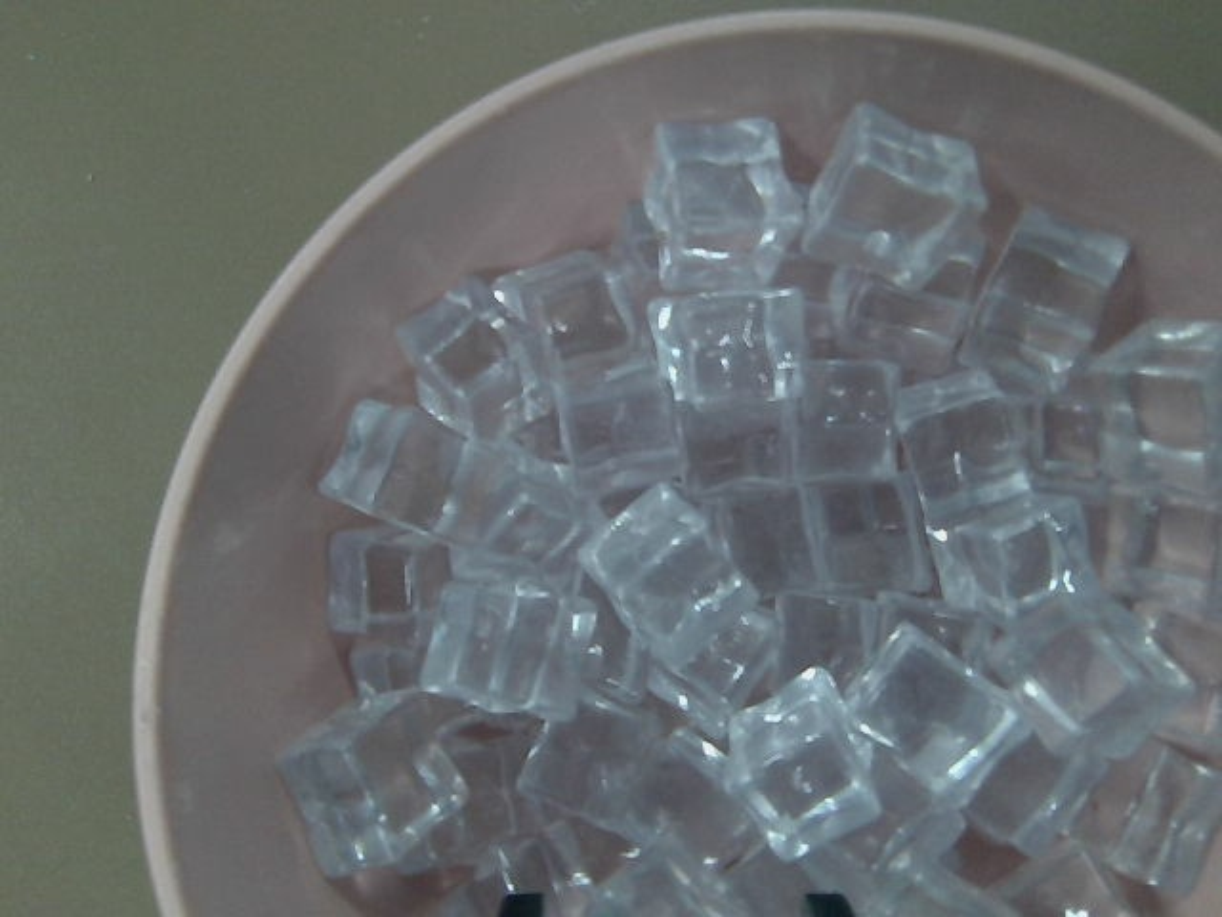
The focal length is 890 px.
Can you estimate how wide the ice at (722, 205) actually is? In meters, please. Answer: Around 0.028 m across.
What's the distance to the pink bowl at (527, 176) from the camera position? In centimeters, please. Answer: That's 15.3 cm.
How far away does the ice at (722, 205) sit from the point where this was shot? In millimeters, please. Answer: Depth: 159 mm.
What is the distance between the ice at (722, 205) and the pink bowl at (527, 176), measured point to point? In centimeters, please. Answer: Best guess: 3.5 cm.
